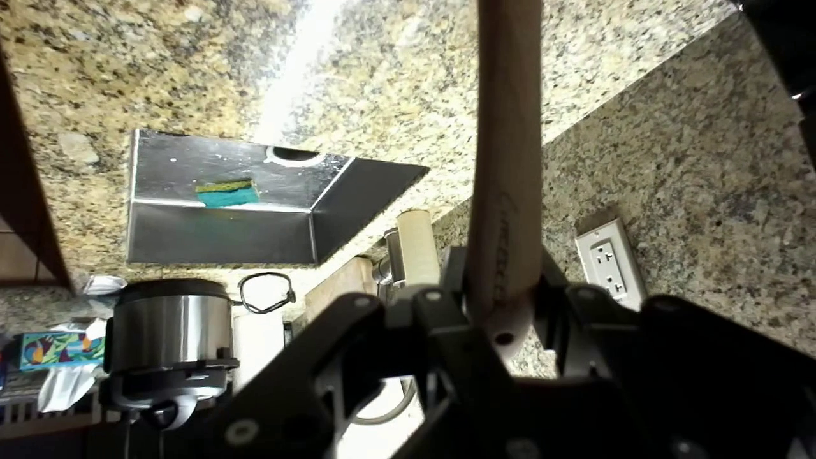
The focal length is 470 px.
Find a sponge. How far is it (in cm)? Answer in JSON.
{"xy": [225, 193], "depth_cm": 98.2}
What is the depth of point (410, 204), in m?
0.824
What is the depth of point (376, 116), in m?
0.549
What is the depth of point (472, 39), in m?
0.453
